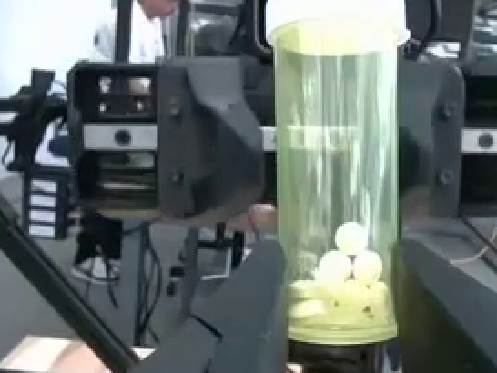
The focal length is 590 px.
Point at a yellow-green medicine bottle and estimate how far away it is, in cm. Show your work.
Location: (334, 19)
Edges: (278, 166), (396, 158)
Apparent size = sqrt((396 - 278)**2 + (166 - 158)**2) = 118 px
True size ~ 2.1 cm
Distance from the camera = focal length * true size / apparent size = 590 * 2.1 / 118 = 10.5 cm
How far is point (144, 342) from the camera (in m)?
1.566
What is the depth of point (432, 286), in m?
0.085
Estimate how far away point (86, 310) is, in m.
0.528
